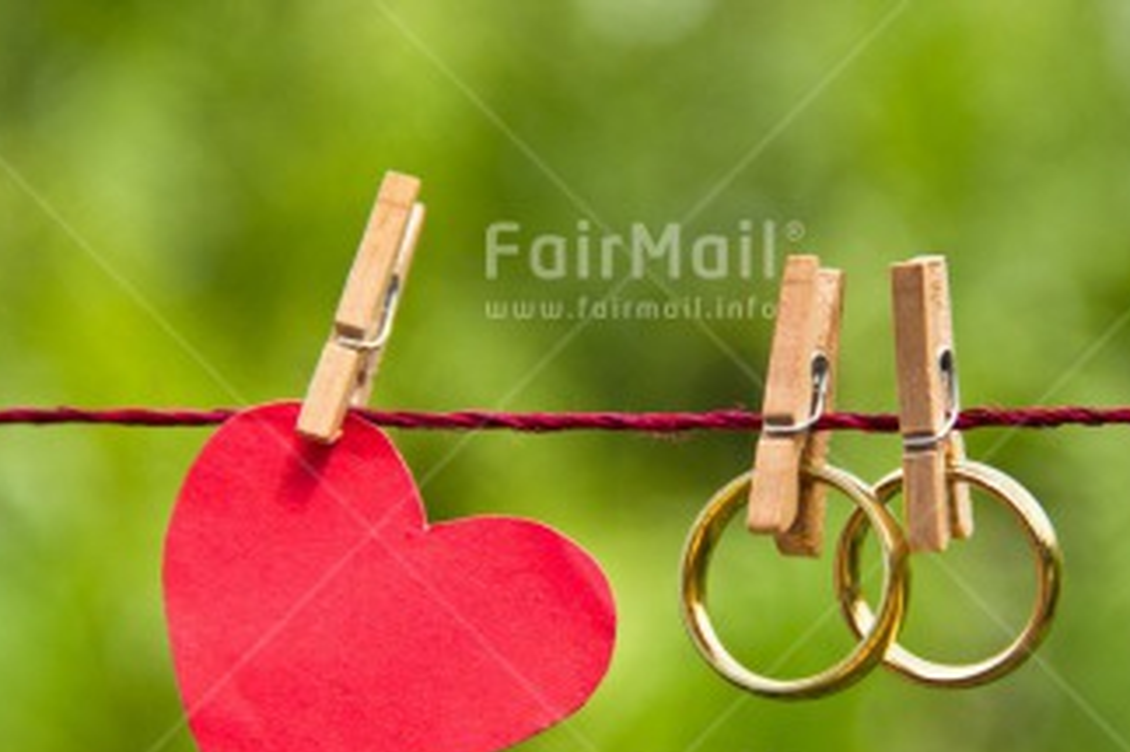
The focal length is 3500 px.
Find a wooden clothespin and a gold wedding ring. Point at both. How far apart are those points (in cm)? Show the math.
Wooden clothespin: pixel (799, 407), depth ≈ 31.7 cm
Gold wedding ring: pixel (869, 617), depth ≈ 32.5 cm
Offset across the image ≈ 2.0 cm
Depth offset = 32.5 - 31.7 = 0.8 cm
Distance = √(offset across the image² + depth offset²) = √(2.0² + 0.8²) = 2.2 cm
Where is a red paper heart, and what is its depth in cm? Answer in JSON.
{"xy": [362, 620], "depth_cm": 33.3}
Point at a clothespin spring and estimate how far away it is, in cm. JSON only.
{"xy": [949, 414], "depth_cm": 31.7}
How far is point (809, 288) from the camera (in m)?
0.319
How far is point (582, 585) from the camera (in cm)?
32.6
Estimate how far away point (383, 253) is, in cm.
32.2
